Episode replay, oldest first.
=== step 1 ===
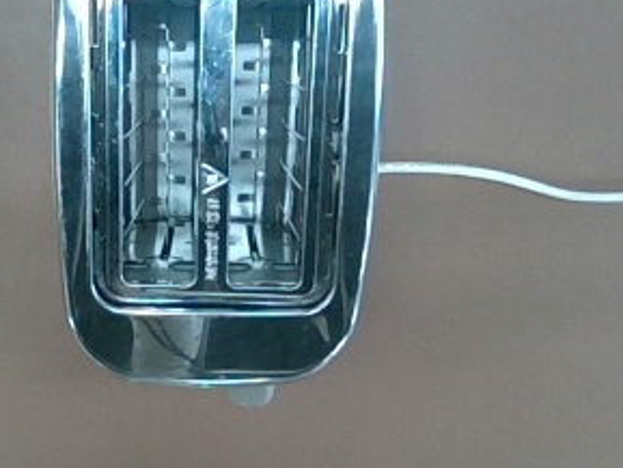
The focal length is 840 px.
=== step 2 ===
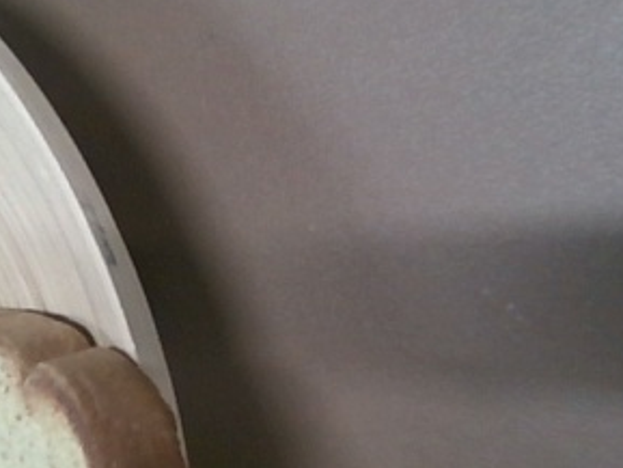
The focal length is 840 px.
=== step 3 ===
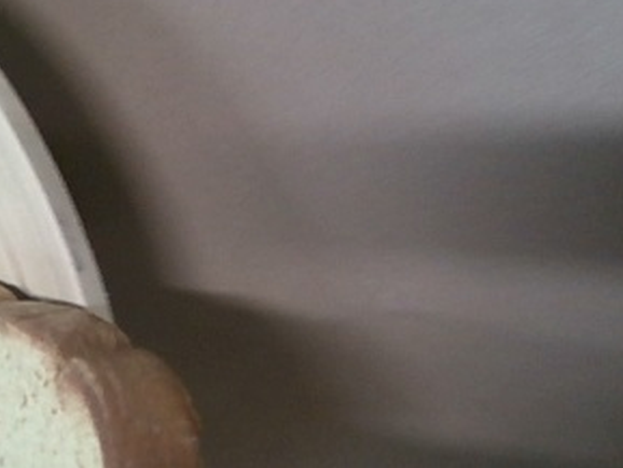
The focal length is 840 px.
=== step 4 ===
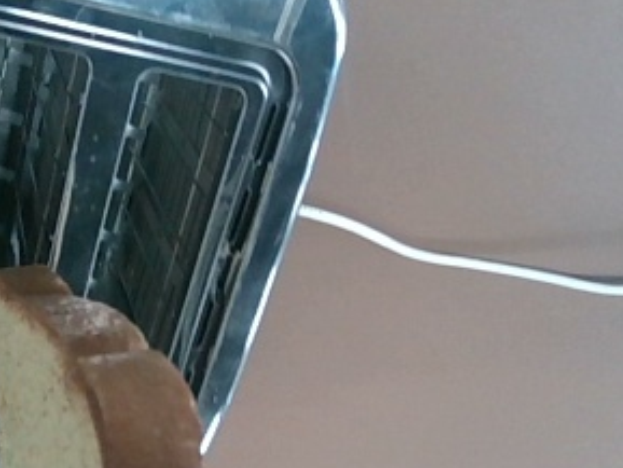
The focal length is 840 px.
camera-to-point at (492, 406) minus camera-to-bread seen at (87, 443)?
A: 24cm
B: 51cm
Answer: B
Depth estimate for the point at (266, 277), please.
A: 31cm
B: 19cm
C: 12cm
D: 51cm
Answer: A
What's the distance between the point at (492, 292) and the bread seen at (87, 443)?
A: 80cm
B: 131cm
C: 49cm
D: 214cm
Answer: C
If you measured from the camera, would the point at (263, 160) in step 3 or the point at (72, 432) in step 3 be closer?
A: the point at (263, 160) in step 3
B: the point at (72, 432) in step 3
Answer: B
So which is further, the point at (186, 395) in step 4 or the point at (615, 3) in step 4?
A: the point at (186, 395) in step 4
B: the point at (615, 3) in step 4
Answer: B
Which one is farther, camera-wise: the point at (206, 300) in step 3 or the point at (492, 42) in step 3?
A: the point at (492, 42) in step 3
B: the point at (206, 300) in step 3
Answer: B
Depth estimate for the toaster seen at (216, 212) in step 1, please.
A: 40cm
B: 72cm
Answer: A
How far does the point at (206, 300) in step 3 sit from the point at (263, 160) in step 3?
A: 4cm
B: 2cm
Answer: A
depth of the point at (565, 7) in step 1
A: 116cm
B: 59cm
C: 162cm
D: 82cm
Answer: B
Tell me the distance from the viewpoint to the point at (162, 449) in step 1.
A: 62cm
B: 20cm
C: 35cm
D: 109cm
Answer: A
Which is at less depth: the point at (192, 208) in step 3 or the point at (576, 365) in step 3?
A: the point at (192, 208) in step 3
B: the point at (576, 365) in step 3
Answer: B
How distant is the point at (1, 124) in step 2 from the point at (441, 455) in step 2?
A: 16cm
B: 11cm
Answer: B
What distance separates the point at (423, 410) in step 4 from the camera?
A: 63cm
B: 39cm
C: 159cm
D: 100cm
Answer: A
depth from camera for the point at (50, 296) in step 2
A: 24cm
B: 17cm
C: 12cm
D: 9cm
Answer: B
